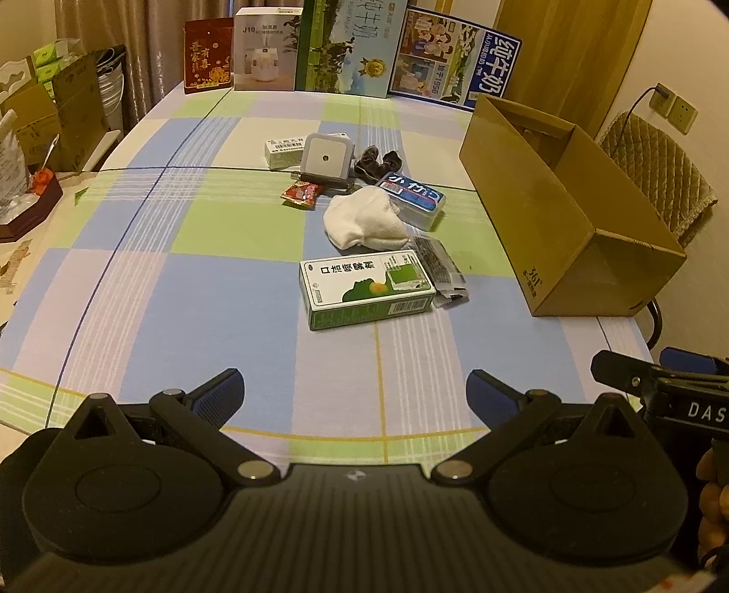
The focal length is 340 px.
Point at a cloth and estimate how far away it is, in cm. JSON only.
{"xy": [363, 217], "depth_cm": 34.2}
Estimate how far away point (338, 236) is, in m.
0.355
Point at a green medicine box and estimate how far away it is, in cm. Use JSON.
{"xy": [370, 287], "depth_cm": 30.1}
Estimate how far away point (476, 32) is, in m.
0.557
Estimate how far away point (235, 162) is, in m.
0.449
